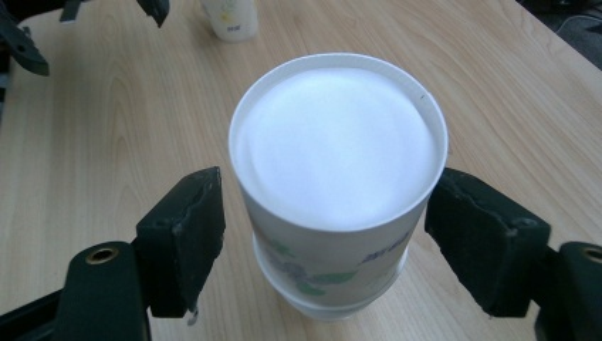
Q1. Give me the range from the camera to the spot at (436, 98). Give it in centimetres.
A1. Roughly 30.4 cm from the viewpoint.

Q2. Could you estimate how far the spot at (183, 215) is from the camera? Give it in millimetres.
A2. 71 mm, roughly.

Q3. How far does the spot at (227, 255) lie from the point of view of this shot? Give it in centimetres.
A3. The camera is 24.5 cm from the spot at (227, 255).

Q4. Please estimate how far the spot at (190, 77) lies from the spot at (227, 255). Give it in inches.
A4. About 8.1 in apart.

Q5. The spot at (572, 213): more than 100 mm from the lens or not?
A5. Yes.

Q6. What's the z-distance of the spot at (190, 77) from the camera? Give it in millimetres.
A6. The spot at (190, 77) sits about 343 mm away.

